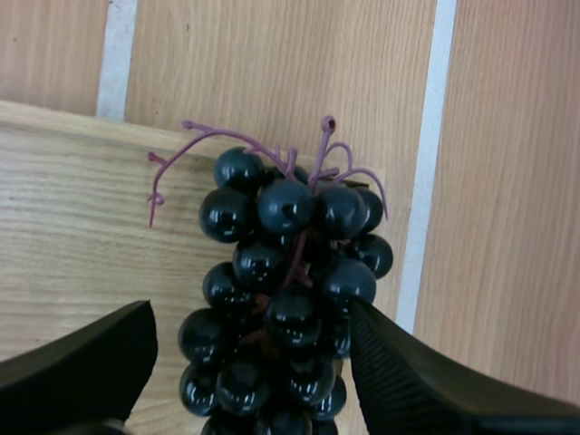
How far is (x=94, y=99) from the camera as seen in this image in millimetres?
161

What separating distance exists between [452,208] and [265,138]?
0.371ft

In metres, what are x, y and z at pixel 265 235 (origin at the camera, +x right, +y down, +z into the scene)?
(-0.010, 0.005, 0.130)

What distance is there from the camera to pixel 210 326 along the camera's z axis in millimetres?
128

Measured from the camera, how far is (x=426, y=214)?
197mm

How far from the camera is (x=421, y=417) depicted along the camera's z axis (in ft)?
0.211

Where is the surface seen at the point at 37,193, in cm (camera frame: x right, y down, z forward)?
(-11.0, -1.2, 15.1)

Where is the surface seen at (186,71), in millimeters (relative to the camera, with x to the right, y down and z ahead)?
(-51, -72, 168)

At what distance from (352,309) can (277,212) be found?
0.139ft

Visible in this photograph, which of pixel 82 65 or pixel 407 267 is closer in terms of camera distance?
pixel 82 65

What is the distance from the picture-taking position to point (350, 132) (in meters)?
0.185

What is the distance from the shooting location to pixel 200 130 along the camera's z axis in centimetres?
17.0

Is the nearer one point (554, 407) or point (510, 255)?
point (554, 407)

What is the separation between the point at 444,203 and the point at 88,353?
0.600 ft

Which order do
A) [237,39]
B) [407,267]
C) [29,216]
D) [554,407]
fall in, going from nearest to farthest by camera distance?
[554,407] < [29,216] < [237,39] < [407,267]

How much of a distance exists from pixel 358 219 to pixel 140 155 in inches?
3.96

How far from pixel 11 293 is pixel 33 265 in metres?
0.015

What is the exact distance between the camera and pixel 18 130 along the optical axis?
147 mm

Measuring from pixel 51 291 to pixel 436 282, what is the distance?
19.5cm

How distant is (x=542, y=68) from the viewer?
0.675ft

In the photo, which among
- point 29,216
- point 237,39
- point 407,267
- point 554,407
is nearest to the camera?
point 554,407

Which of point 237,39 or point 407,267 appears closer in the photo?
point 237,39

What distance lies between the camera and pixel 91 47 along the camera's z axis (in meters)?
0.159
